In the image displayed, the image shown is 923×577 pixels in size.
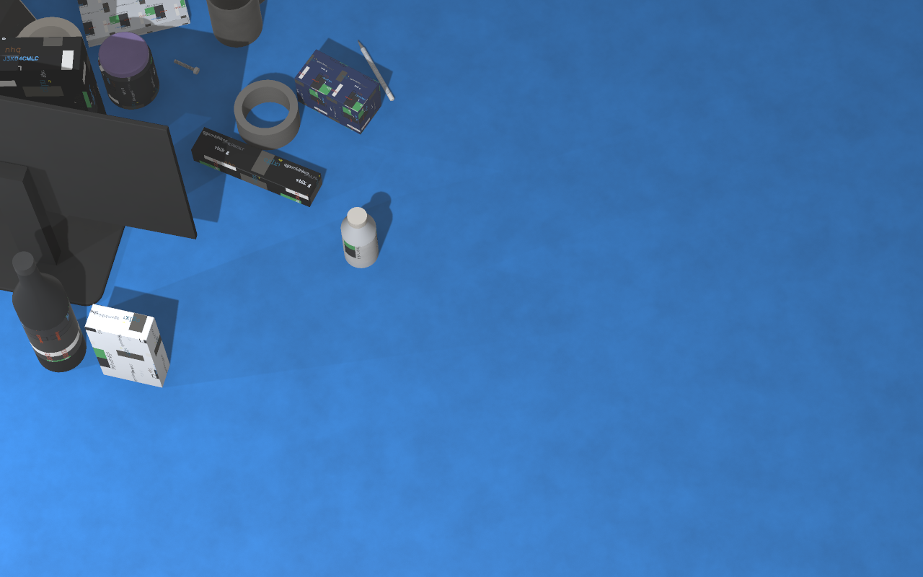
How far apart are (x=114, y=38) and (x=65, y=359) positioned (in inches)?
20.76

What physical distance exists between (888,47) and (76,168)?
1.330m

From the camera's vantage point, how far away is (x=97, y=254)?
11.005 feet

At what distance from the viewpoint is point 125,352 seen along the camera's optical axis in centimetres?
317.2

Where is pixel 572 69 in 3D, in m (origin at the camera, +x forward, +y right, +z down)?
(3.501, 0.180, -0.354)

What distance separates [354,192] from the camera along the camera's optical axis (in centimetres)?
340.8

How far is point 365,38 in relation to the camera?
3532mm

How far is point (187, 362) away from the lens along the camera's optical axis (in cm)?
328.4

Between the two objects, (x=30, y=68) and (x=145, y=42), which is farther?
(x=145, y=42)

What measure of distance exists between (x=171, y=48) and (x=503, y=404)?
0.827m

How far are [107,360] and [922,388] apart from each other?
121.8 centimetres

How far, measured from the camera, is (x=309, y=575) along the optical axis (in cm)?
313.4

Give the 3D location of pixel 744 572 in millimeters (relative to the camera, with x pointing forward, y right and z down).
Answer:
(3128, 409, 410)

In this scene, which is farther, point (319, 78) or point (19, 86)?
point (319, 78)

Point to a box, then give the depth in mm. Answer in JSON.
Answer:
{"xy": [257, 166], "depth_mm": 3388}

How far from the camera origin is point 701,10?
3.547m

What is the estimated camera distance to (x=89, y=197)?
3167 mm

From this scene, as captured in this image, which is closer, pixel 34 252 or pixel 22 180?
pixel 22 180
